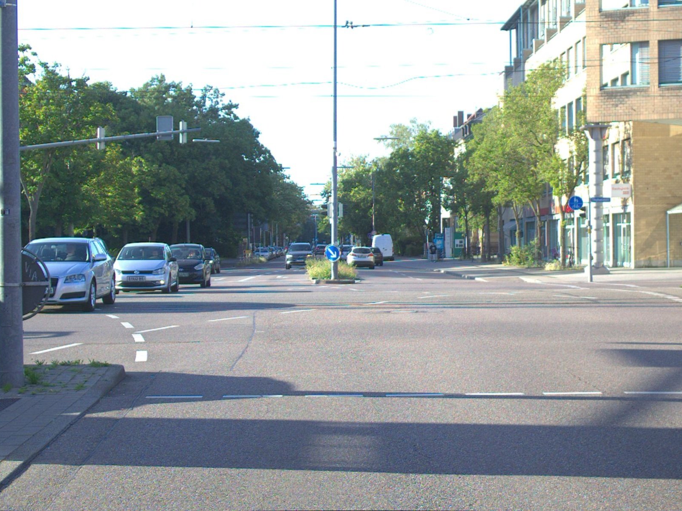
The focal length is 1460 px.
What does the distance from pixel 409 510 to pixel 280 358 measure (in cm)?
886

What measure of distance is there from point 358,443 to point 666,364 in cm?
638

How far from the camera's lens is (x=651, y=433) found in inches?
418

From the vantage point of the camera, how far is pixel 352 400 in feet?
41.4

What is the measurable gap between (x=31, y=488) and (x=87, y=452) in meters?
1.43

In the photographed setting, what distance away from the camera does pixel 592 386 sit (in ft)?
44.4

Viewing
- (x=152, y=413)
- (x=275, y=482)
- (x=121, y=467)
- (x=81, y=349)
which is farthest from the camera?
(x=81, y=349)

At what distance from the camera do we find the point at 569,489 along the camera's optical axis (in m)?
8.36

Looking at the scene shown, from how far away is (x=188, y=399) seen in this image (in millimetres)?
12779

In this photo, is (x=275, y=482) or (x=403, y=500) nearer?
(x=403, y=500)

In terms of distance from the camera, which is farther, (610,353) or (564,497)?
(610,353)

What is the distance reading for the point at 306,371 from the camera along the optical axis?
1506 centimetres

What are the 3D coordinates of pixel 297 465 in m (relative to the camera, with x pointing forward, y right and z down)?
(9.27, -0.28, 1.32)

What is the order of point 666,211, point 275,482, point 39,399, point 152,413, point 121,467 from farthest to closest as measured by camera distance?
point 666,211 → point 39,399 → point 152,413 → point 121,467 → point 275,482

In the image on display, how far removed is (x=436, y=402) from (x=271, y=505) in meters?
4.67

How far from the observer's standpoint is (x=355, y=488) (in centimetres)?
850

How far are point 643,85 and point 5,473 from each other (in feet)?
194

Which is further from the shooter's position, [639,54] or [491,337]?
[639,54]

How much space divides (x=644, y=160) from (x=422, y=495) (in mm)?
69290

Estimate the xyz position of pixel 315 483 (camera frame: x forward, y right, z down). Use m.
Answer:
(8.66, -0.15, 1.34)

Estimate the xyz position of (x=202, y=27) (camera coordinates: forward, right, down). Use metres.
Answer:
(29.00, -2.75, -4.49)

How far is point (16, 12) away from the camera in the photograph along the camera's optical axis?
1320 cm

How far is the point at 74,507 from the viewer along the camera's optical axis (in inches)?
315
